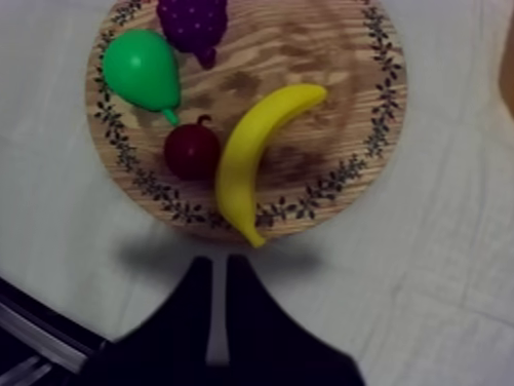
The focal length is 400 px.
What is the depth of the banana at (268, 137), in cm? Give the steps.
Actual span: about 12.6 cm
Opposite edges: (232, 225), (290, 85)
Span in the image = sqrt((290 - 232)^2 + (225 - 85)^2) = 152 px
Depth = focal length * actual span / span in the image = 400 * 12.6 / 152 = 33.2 cm
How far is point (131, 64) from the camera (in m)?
0.312
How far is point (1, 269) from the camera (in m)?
0.372
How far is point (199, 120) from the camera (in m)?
0.355
